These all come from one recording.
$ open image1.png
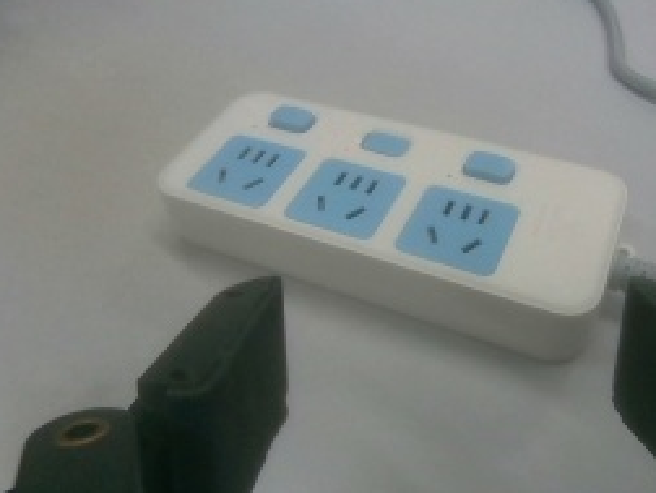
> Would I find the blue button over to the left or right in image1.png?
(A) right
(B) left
(A)
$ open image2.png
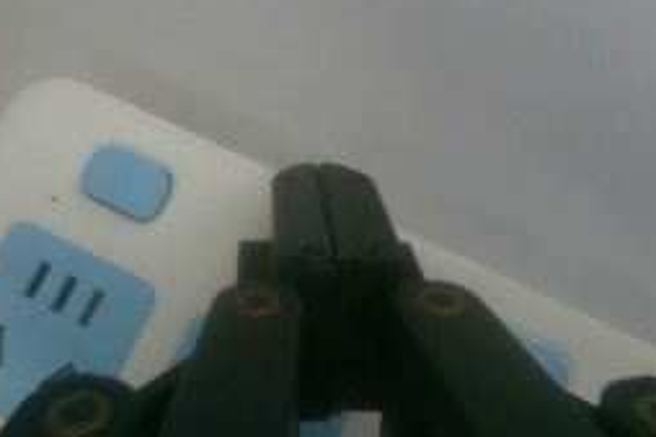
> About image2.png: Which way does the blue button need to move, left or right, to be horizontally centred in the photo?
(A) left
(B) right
(B)
